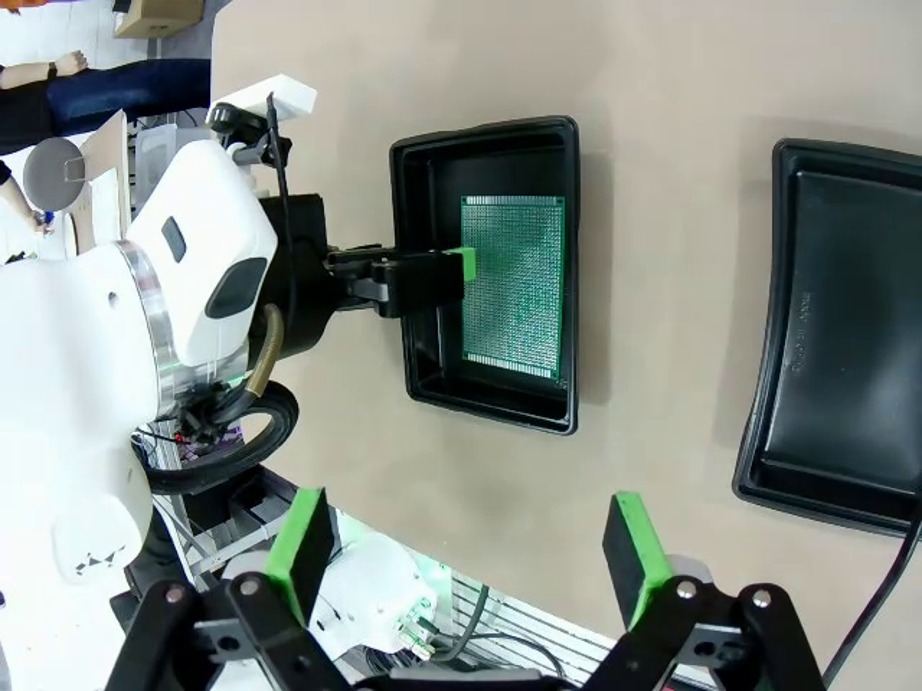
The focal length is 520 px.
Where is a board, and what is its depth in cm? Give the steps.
Location: (513, 285)
Endpoints: (510, 196), (510, 370)
Size in pixels = 370 - 196 = 174 px
Actual size: about 12.0 cm
Depth = focal length * actual size / size in pixels = 520 * 12.0 / 174 = 35.9 cm
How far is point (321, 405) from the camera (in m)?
0.52
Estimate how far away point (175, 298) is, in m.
0.19
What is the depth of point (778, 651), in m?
0.07
